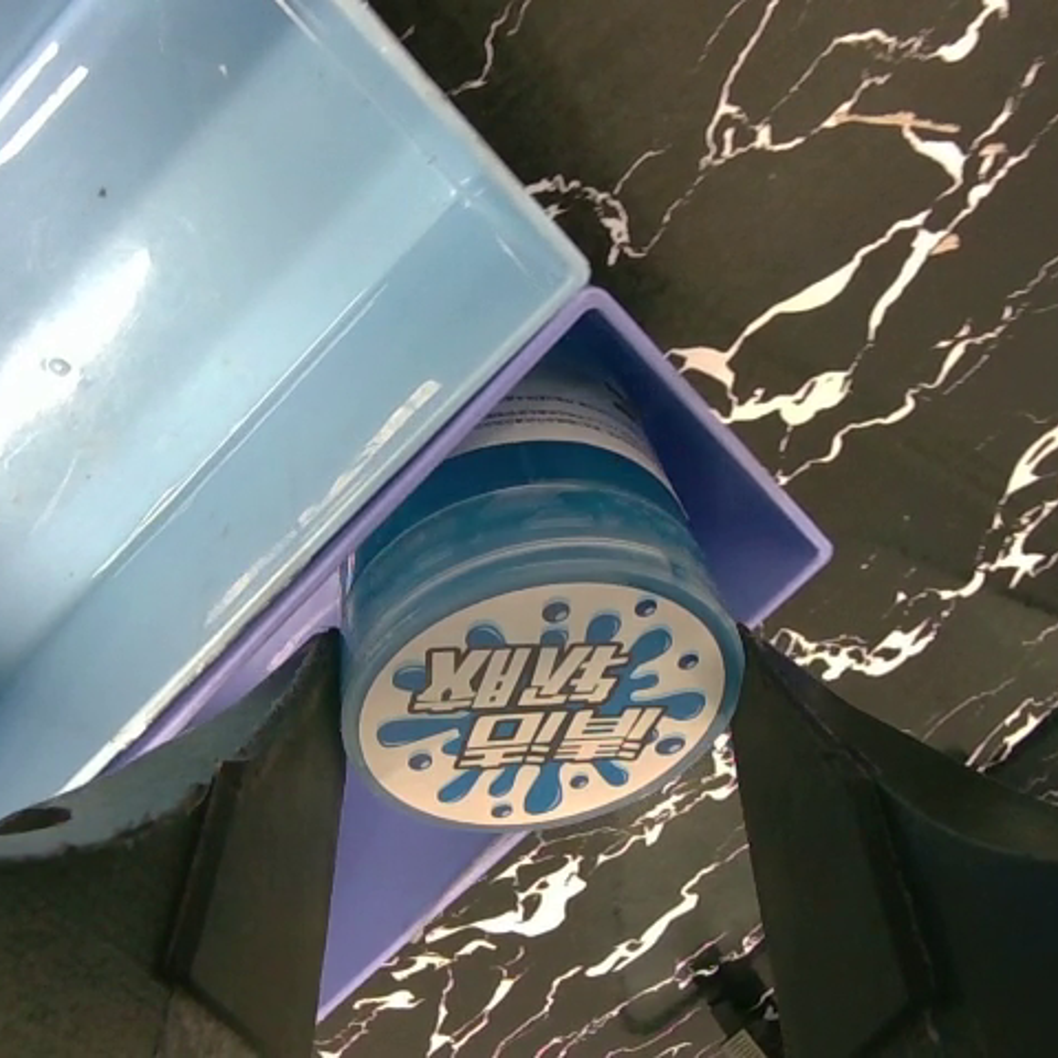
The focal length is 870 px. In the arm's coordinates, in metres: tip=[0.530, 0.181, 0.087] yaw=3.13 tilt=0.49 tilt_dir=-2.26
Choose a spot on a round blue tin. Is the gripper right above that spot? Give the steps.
Round blue tin: pixel (545, 660)
Going straight down, the gripper lands at: (547, 650)
Offset right in the image ~ -0.007 m
Offset up in the image ~ 0.015 m
Image right, in the arm's axes = (cos(yaw), sin(yaw)) = (cos(3.13), sin(3.13)) = (-1.000, 0.012)
Image up, in the arm's axes = (-sin(yaw), cos(yaw)) = (-0.012, -1.000)
Move = offset right * image right + offset up * image up = -0.007 * (-1.000, 0.012) + 0.015 * (-0.012, -1.000) = (0.007, -0.015) m
New position = tip + move = (0.530, 0.181) + (0.007, -0.015) = (0.537, 0.166) m
Distance to move = sqrt(0.007**2 + (-0.015)**2) = 0.017 m
Lined up (within 0.02 m)? 0.017 < 0.02, so yes
